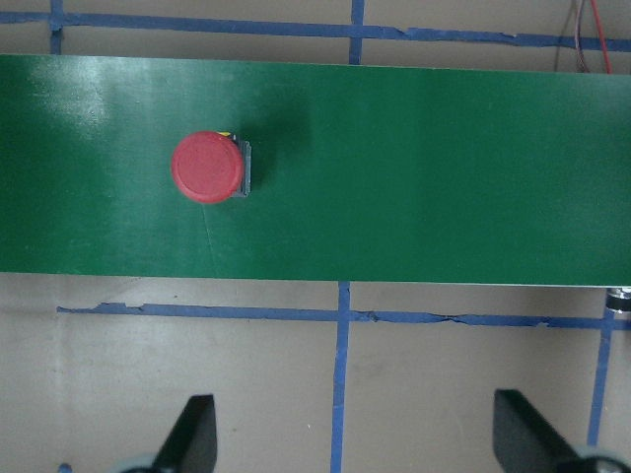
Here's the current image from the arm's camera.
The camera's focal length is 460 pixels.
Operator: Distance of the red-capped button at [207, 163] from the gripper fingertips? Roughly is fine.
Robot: about 16 centimeters
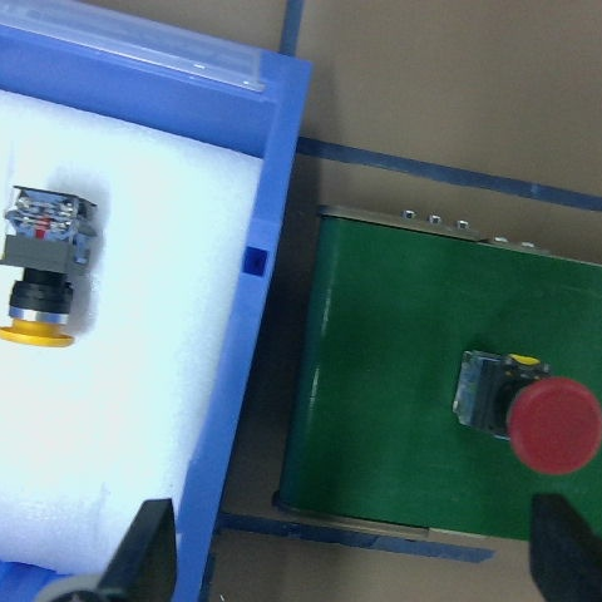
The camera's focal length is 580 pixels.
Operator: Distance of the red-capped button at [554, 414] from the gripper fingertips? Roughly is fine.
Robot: about 12 centimeters
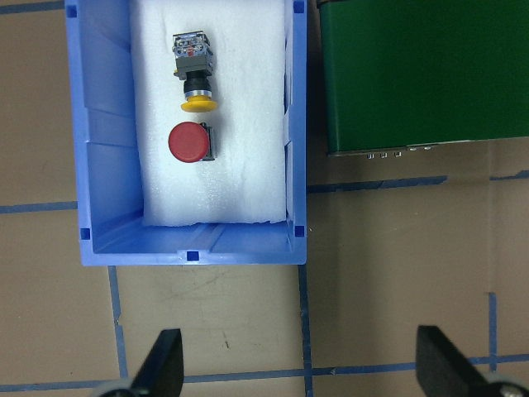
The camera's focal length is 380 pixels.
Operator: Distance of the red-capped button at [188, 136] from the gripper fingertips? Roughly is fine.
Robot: about 24 centimeters
